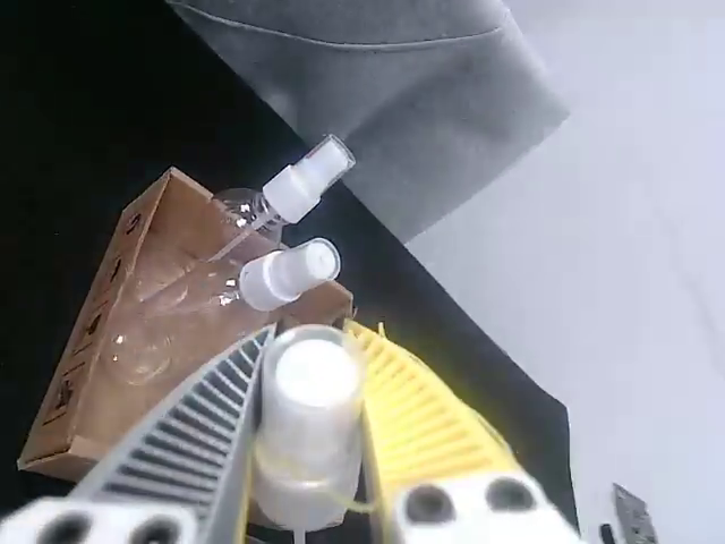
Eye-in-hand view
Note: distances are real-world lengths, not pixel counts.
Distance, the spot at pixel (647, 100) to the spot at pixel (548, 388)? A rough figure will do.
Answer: Roughly 392 mm.
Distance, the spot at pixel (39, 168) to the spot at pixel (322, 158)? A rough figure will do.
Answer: Roughly 171 mm.
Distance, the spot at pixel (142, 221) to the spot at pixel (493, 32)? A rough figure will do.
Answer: Roughly 275 mm.
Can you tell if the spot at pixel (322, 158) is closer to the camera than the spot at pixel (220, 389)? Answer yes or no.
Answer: no
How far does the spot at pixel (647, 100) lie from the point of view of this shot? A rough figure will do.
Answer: Around 652 mm.
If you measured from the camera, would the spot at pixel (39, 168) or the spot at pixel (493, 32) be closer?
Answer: The nearer one is the spot at pixel (39, 168).
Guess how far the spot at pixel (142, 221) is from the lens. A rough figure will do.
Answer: I'd say 270 mm.
